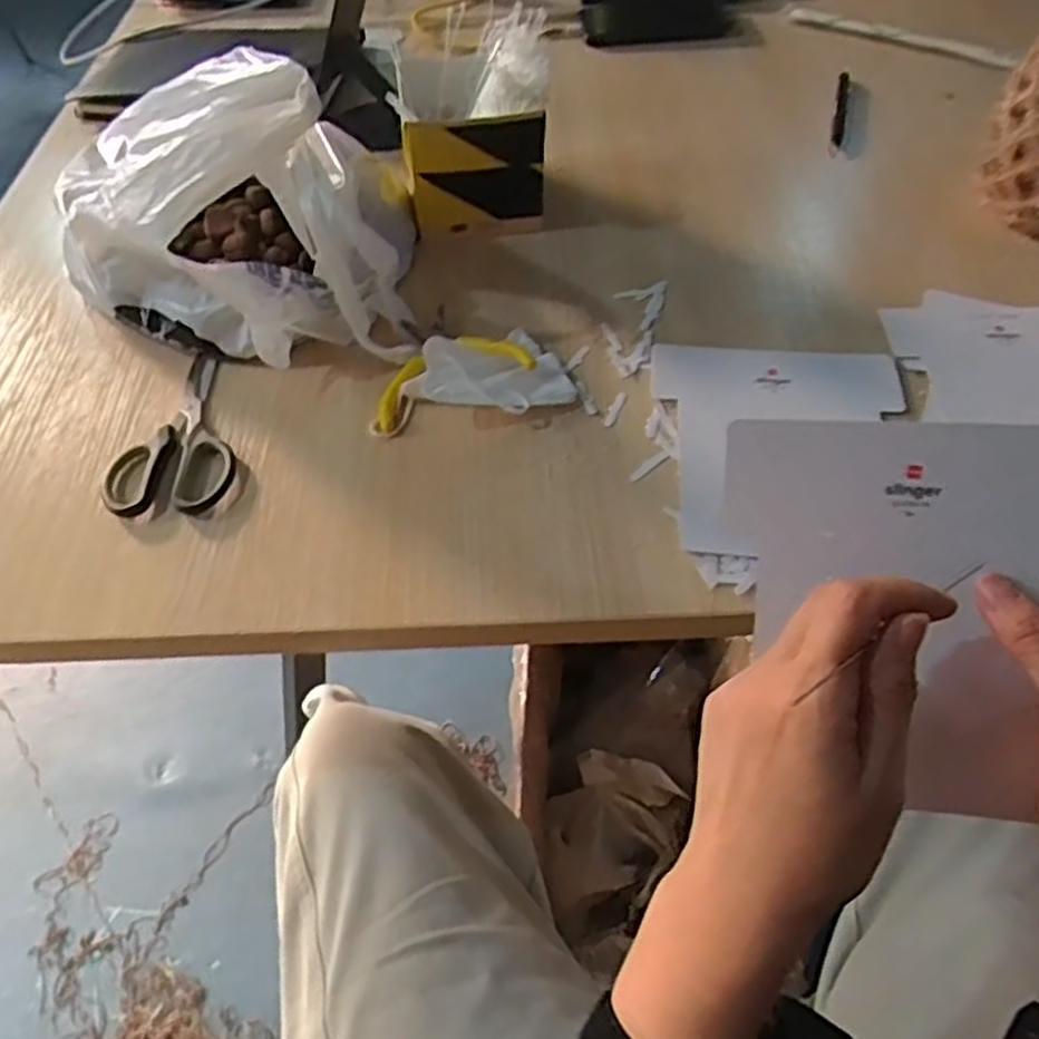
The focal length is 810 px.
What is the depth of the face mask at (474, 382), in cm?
53.2
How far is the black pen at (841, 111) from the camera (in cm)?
74.6
